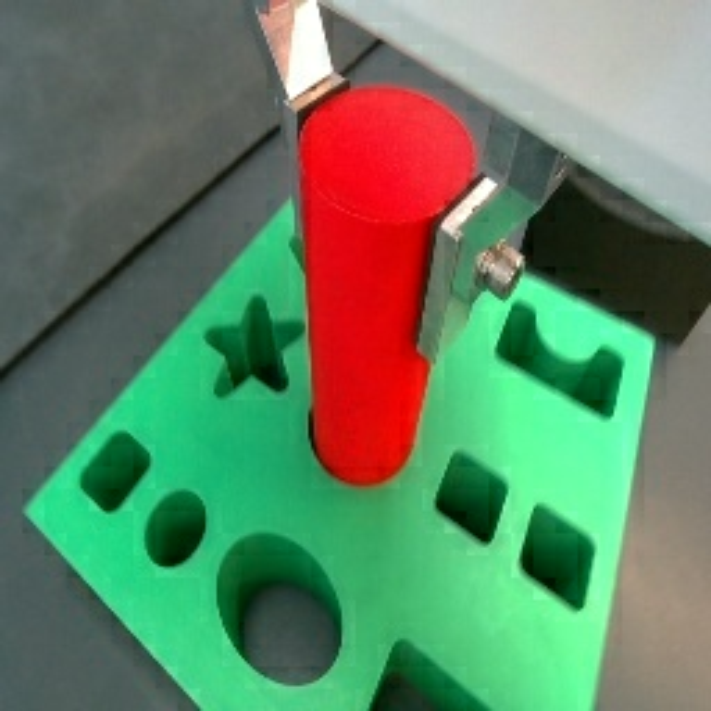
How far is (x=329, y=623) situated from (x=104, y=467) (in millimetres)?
125

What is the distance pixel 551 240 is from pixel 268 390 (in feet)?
0.744

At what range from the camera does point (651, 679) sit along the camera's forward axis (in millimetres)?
204

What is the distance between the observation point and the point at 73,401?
280 millimetres

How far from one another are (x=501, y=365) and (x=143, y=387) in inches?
7.38

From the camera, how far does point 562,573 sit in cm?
20.7

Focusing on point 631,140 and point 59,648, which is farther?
point 59,648

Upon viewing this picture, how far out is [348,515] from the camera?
191 mm

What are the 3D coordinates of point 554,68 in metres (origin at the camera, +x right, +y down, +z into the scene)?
(0.032, -0.034, 0.066)

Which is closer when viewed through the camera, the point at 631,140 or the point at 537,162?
the point at 631,140

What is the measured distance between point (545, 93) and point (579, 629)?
16.1cm

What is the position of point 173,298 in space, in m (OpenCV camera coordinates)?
(-0.129, -0.033, 0.322)

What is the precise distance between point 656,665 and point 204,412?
0.780 feet

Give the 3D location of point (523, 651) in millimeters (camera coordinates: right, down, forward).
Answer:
(68, 84, 165)

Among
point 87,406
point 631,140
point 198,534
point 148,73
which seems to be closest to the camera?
point 631,140

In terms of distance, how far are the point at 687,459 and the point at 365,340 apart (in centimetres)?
24.0

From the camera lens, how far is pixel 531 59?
2.66 inches

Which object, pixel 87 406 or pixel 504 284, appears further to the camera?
pixel 87 406

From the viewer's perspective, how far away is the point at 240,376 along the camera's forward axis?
26.8cm

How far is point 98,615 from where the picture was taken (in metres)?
0.218

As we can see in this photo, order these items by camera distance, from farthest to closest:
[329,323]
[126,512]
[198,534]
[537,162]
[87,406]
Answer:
[87,406] → [198,534] → [126,512] → [329,323] → [537,162]

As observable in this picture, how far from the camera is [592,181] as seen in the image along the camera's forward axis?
360mm

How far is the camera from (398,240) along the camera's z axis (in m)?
0.111
